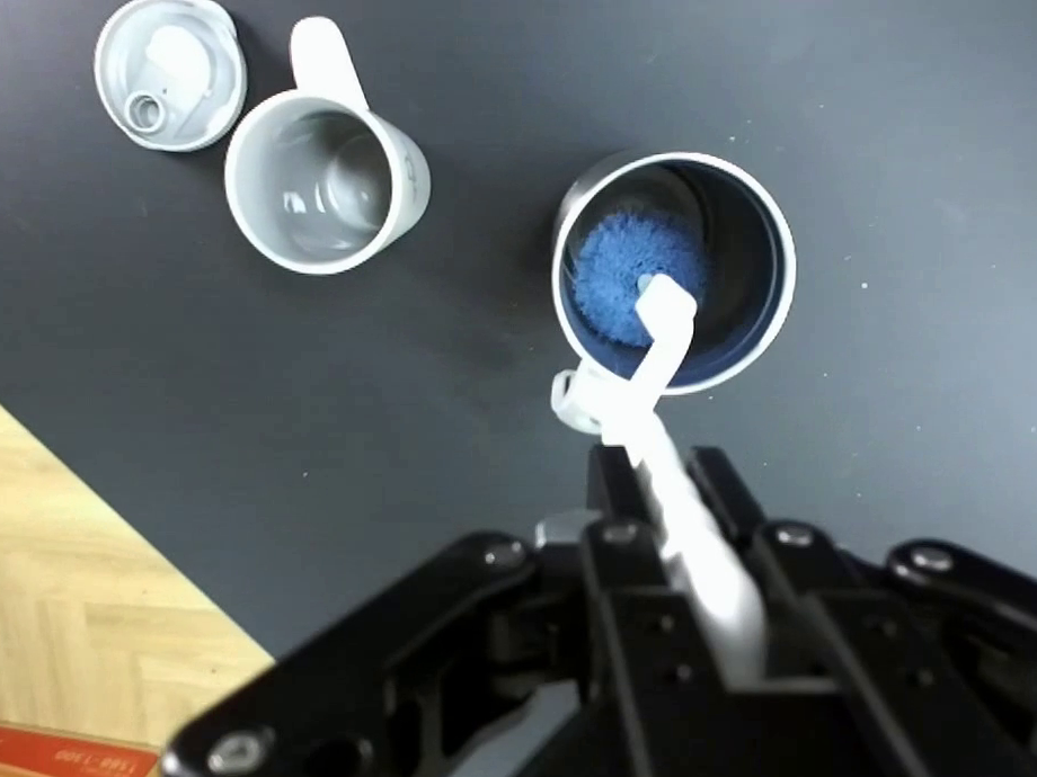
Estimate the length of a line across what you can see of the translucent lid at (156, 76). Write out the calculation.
Real size: about 8.8 cm
Edges: (95, 76), (245, 76)
Apparent size = 245 - 95 = 150 px
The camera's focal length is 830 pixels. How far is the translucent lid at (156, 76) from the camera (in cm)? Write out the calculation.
Distance = focal length * real size / apparent size = 830 * 8.8 / 150 = 48.7 cm
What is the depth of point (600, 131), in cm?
49.2
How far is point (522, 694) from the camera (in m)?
0.12
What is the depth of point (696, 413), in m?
0.54
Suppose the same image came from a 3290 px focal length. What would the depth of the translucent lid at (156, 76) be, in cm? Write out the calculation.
Distance = focal length * real size / apparent size = 3290 * 8.8 / 150 = 193.0 cm
